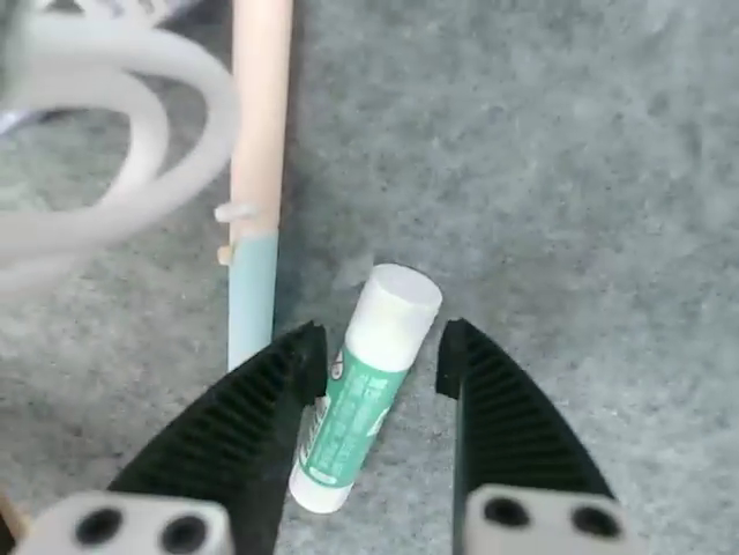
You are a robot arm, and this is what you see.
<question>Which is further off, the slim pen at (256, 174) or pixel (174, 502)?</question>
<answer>The slim pen at (256, 174)</answer>
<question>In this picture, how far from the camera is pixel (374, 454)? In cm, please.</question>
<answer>About 17.3 centimetres</answer>
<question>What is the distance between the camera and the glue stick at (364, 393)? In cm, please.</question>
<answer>About 14.2 centimetres</answer>
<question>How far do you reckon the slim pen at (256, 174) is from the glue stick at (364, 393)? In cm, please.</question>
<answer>About 6.4 centimetres</answer>
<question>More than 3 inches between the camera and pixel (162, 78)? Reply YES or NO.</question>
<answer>YES</answer>
